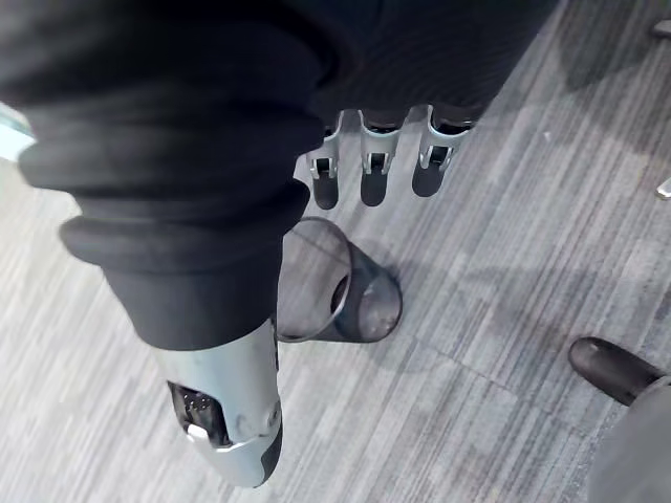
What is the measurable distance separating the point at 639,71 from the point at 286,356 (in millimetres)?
882

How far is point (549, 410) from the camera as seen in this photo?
499mm

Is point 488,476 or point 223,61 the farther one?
point 488,476

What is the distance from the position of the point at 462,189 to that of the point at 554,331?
30.7 cm

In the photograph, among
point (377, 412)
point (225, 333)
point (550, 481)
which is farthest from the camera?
point (377, 412)

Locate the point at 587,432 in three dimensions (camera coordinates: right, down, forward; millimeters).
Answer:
(388, 254, 469)

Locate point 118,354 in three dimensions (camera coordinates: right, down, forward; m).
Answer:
(-0.816, 0.361, 1.246)

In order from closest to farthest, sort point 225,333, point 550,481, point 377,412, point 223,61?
point 223,61 < point 225,333 < point 550,481 < point 377,412

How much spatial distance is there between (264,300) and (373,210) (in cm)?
69.9

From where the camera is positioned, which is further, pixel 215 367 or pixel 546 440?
pixel 546 440

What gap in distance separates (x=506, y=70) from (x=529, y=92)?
736 millimetres

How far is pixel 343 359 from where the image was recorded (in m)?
0.69

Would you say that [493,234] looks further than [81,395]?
No

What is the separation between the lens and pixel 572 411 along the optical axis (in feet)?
1.59

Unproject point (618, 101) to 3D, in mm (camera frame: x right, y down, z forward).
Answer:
(505, -281, 545)

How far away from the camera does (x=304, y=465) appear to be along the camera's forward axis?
67.4cm

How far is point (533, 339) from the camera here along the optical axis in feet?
1.74

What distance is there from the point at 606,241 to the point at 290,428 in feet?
2.29

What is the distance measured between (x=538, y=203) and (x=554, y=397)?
12.89 inches

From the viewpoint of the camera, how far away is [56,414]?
4.623ft

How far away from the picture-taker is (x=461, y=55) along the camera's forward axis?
0.171 ft

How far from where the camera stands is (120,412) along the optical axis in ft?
3.68

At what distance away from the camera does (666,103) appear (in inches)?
19.98
